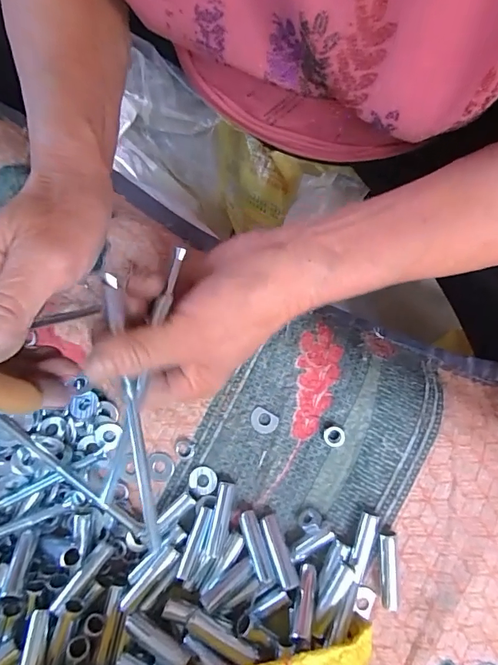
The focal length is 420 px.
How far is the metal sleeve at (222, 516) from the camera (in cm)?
26.8
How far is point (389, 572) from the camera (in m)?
0.26
